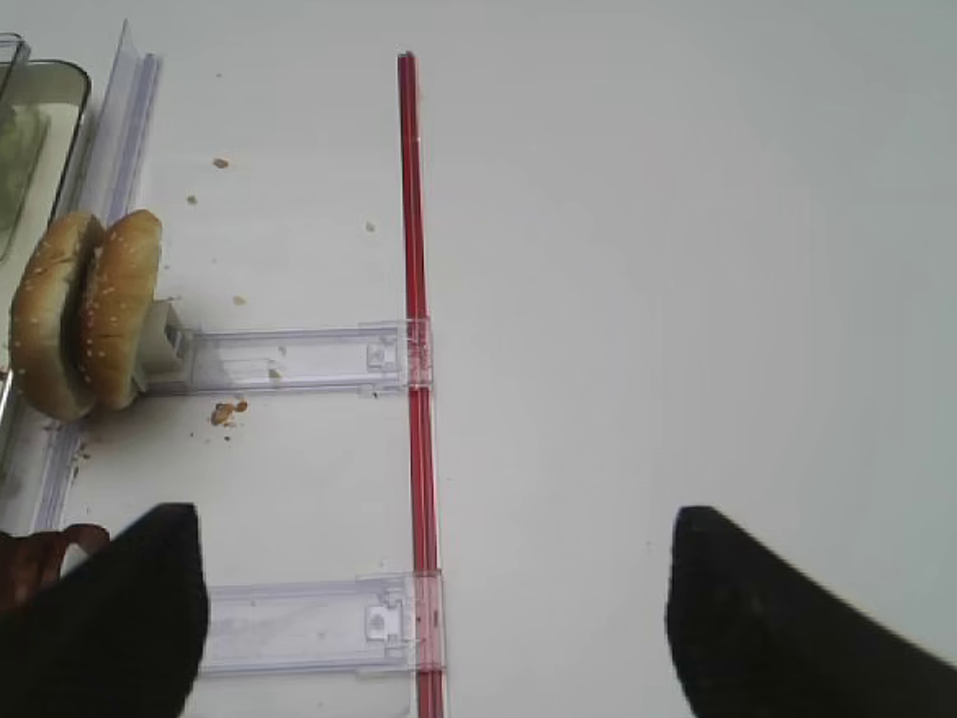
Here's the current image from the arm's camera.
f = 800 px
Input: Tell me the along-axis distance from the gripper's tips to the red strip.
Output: 20.4cm
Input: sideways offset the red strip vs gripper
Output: Left by 0.5cm
